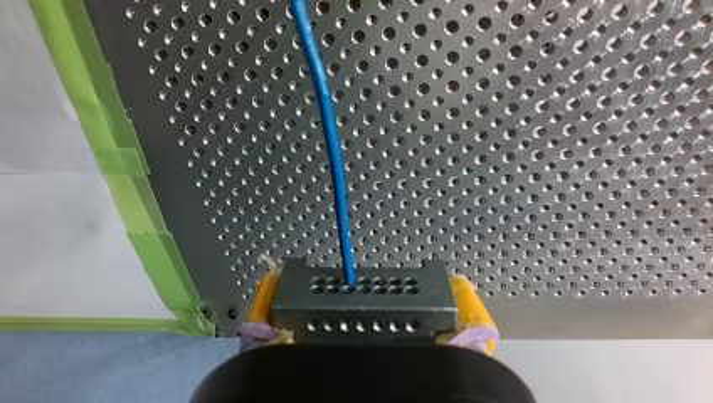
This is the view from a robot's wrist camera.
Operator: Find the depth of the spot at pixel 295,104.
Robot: Approximately 37.0 cm
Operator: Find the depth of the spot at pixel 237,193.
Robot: Approximately 43.3 cm
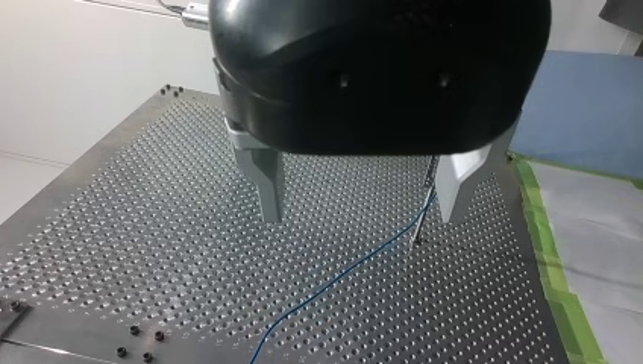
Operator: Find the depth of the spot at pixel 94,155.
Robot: Approximately 81.7 cm
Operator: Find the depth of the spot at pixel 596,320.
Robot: Approximately 66.1 cm
